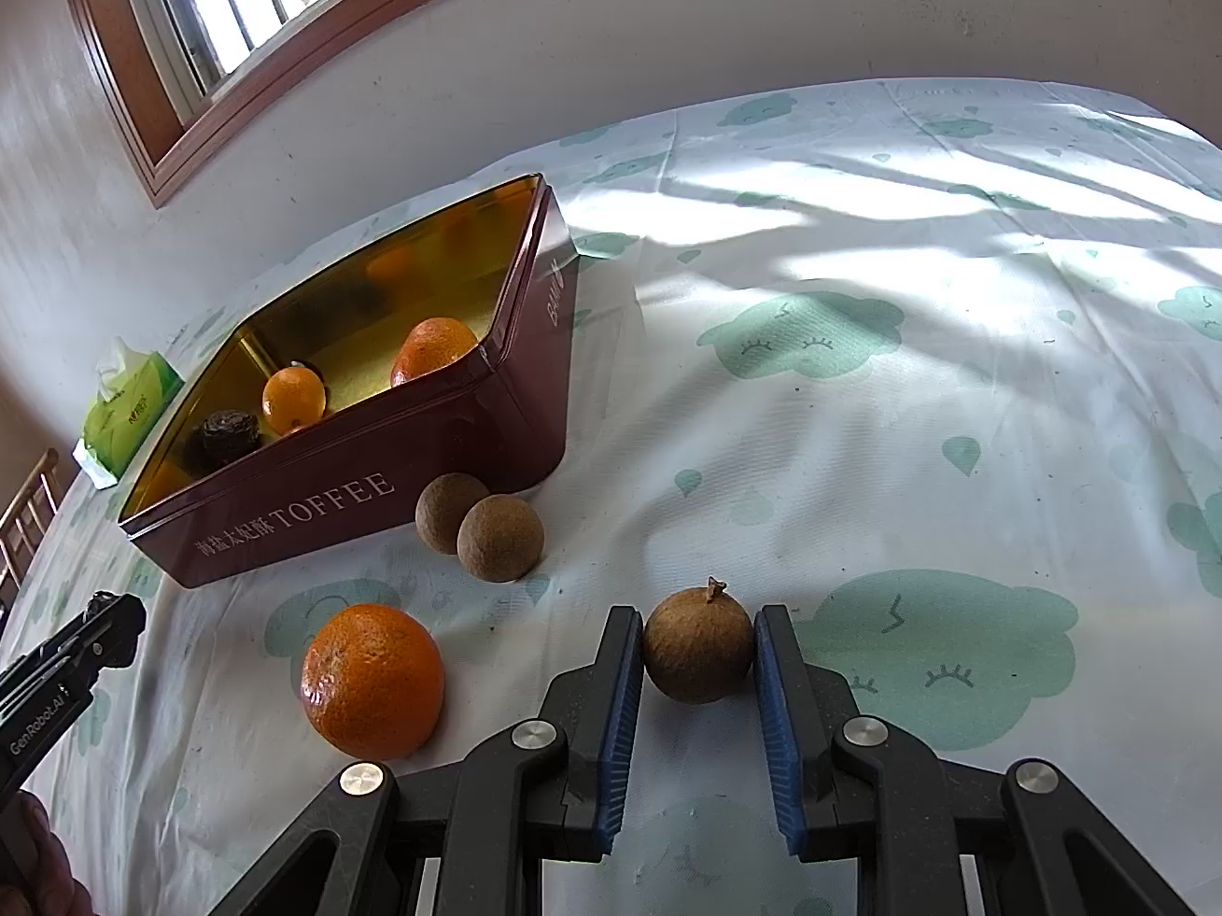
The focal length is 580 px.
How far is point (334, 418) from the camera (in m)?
0.15
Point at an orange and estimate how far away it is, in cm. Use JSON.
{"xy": [371, 671], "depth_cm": 11.4}
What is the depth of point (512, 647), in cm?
14.2
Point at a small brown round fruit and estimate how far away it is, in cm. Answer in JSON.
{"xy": [697, 634], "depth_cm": 11.1}
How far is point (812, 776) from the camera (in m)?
0.07
